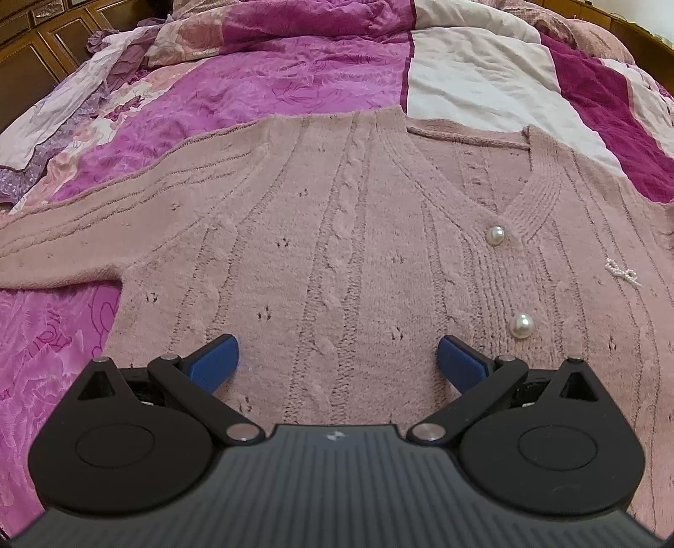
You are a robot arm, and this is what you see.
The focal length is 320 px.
Which one is closer to the lens, the point at (201, 41) or the patchwork quilt at (274, 88), in this image?
the patchwork quilt at (274, 88)
Is the point at (378, 504) nearer the camera than the point at (466, 363), or is it the reverse?
the point at (378, 504)
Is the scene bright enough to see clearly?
Yes, the lighting is fairly even and the knit's details are easy to see.
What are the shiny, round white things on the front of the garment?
Pearl-like buttons
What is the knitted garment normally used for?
It is worn on the upper body for warmth.
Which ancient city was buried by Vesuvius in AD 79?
Pompeii was buried when Mount Vesuvius erupted in AD 79.
